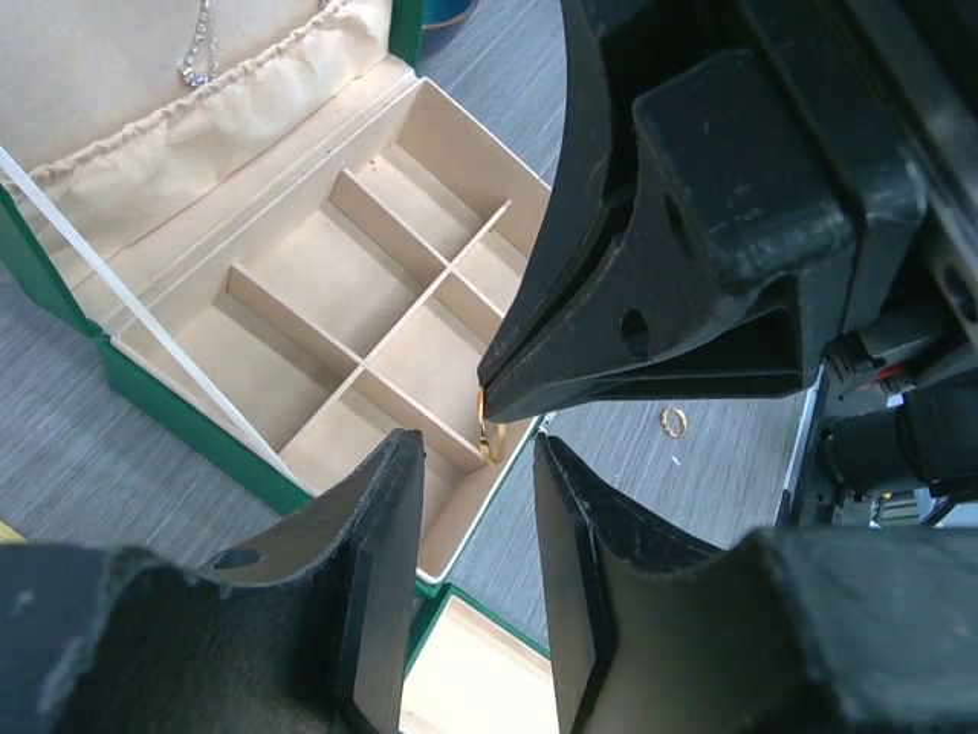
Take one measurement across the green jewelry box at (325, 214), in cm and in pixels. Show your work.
Real size ≈ 23.1 cm
Edges: (166, 426), (427, 81)
Apparent size = sqrt((427 - 166)^2 + (426 - 81)^2) = 433 px
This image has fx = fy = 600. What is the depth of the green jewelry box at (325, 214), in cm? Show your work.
Distance from the camera = focal length * real size / apparent size = 600 * 23.1 / 433 = 32.0 cm
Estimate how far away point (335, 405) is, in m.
0.32
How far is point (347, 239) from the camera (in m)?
0.35
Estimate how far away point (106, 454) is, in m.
0.27
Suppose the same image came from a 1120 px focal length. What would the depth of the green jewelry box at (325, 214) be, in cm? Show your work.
Distance from the camera = focal length * real size / apparent size = 1120 * 23.1 / 433 = 59.8 cm
